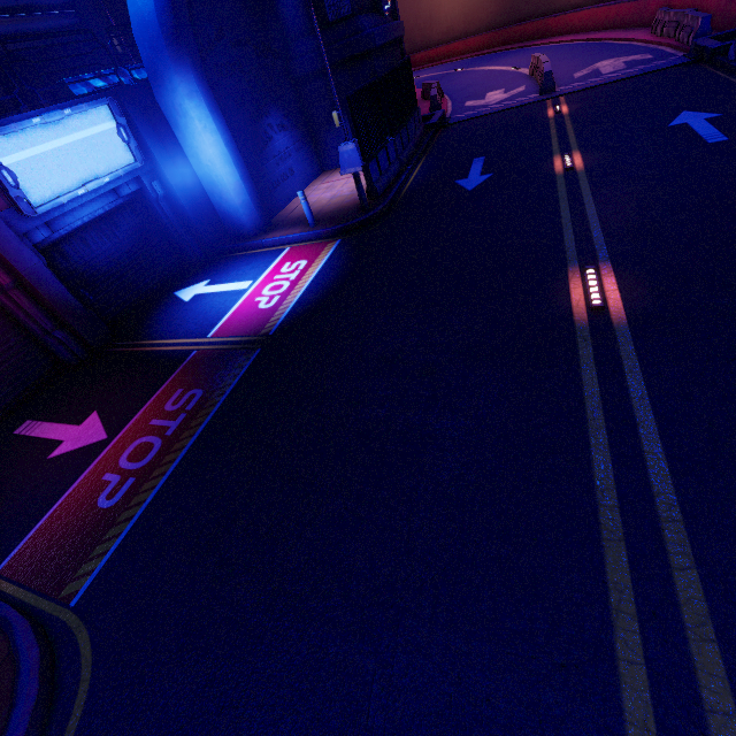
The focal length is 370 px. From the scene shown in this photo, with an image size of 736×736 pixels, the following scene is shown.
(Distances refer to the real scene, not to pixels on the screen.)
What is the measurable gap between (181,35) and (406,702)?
553 inches

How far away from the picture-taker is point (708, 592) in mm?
2926

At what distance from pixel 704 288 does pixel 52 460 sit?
1105 centimetres

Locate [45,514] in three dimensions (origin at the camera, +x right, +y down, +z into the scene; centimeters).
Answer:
(-500, 227, 570)

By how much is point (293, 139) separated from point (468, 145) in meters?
6.83

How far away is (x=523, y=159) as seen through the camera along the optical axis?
11.2 m

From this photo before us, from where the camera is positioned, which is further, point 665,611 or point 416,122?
point 416,122

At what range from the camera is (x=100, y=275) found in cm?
1040

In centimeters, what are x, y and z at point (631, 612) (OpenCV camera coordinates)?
(213, 197, 297)

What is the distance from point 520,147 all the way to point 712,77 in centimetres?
645

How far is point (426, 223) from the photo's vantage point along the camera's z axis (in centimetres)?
975

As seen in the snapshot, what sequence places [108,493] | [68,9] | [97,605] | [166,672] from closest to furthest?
[166,672] < [97,605] < [108,493] < [68,9]

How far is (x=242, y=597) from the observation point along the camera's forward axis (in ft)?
12.9

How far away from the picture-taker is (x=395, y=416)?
5.17 metres

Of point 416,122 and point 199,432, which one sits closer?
point 199,432

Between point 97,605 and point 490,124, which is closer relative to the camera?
point 97,605

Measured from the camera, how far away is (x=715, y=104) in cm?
1019

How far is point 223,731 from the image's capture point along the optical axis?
10.3 feet

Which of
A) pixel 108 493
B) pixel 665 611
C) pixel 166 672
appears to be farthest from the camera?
pixel 108 493

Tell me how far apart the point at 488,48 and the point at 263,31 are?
1322 inches

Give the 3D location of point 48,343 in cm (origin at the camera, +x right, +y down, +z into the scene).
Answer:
(-785, -61, 905)

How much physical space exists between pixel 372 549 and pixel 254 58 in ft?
51.4

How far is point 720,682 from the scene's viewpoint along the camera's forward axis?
2.57 m
